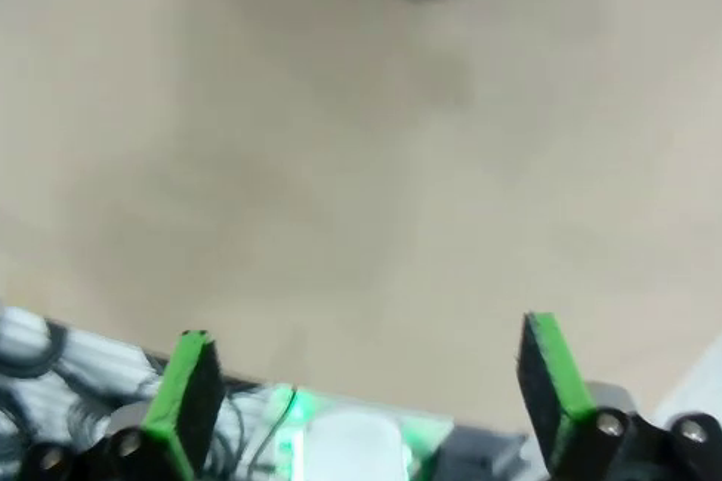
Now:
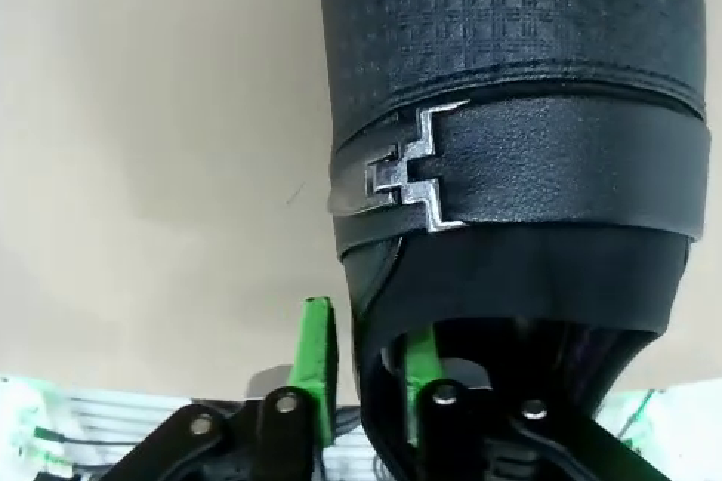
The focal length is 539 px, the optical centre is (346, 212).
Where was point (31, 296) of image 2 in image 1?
out of view
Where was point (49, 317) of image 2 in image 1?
out of view
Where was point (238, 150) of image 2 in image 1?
out of view
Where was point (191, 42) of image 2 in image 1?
out of view
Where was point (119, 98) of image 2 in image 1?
out of view
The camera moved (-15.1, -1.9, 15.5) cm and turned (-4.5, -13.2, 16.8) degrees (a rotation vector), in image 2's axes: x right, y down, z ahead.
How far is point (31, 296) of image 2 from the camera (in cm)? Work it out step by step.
Same point in image 1: out of view, so can't triangulate
Depth by eye ≈ 24.1 cm
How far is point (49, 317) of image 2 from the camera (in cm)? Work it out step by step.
Same point in image 1: out of view, so can't triangulate
Depth by eye ≈ 24.7 cm
